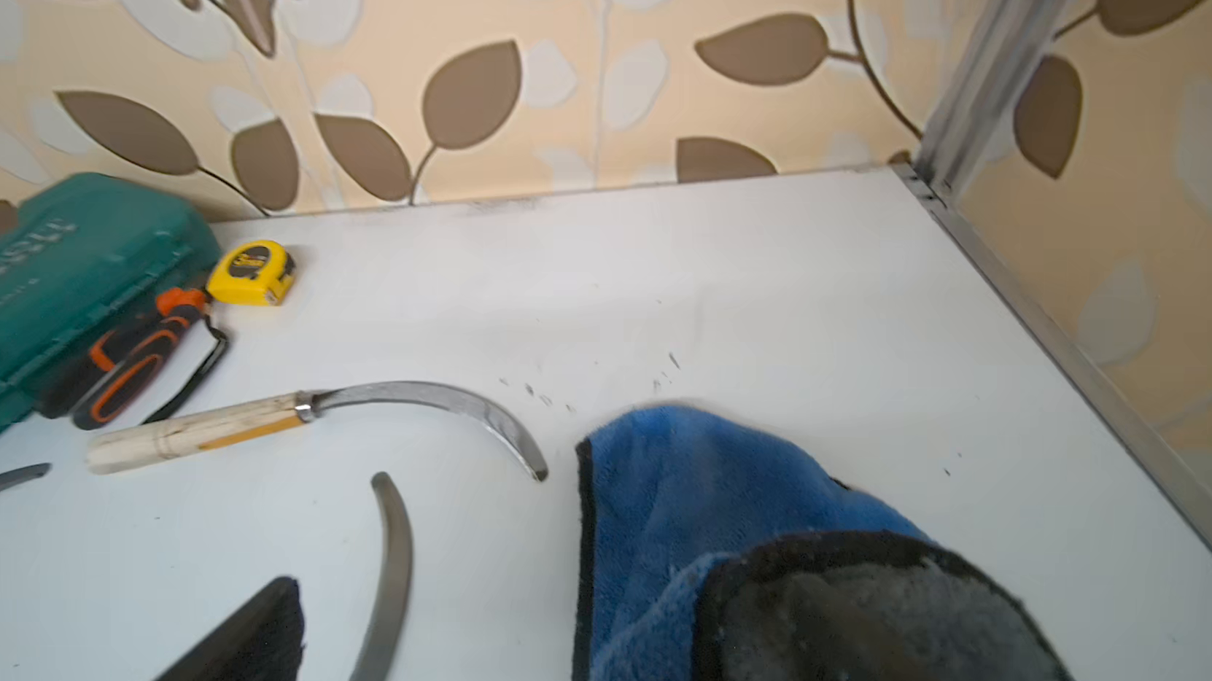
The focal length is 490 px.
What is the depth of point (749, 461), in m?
0.269
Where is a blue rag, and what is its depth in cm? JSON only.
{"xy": [693, 489], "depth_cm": 26.3}
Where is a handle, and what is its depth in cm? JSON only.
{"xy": [202, 432], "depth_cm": 32.5}
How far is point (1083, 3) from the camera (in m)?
0.311
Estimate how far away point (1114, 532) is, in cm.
23.7
